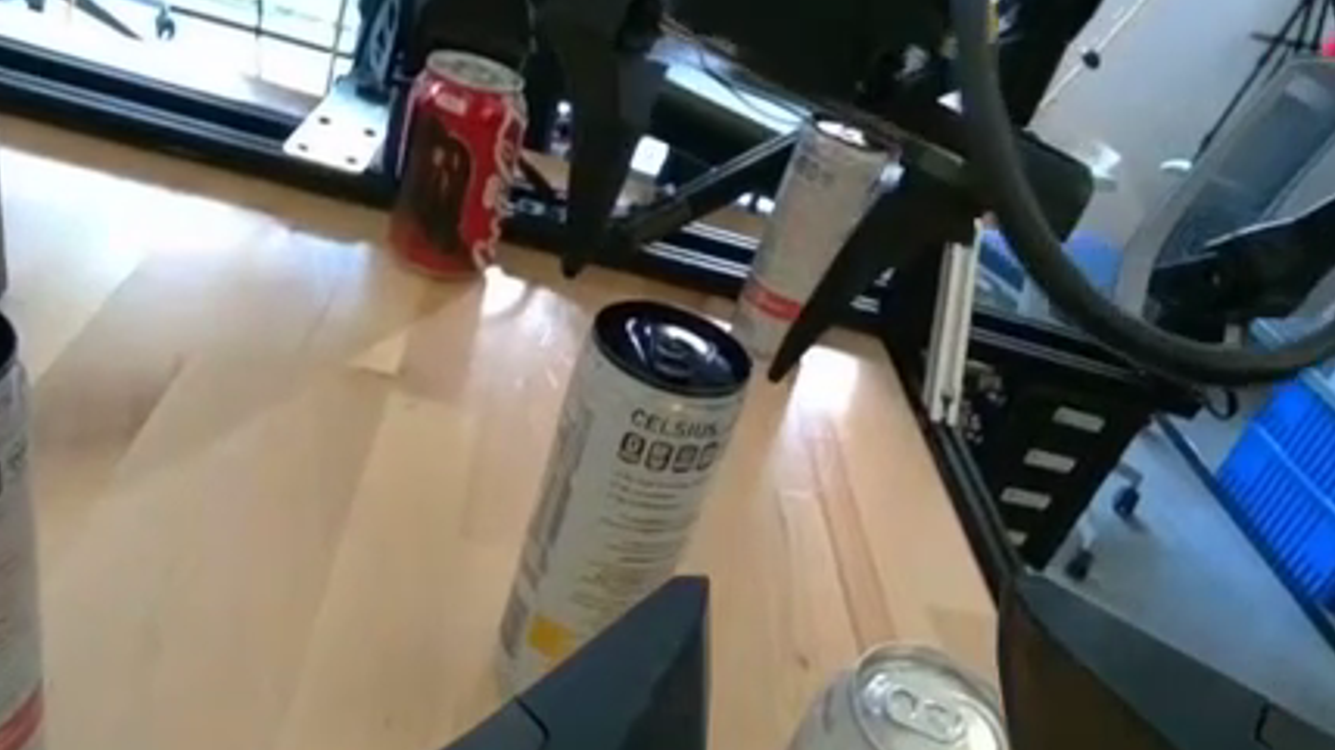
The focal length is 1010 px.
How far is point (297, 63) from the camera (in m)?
2.79
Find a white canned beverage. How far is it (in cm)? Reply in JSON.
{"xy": [664, 368], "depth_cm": 30.8}
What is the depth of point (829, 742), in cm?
27.3
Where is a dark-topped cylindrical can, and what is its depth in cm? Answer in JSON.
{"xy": [462, 122], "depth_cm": 56.4}
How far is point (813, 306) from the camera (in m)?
0.30
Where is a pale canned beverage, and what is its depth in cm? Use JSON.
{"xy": [835, 166], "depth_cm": 60.9}
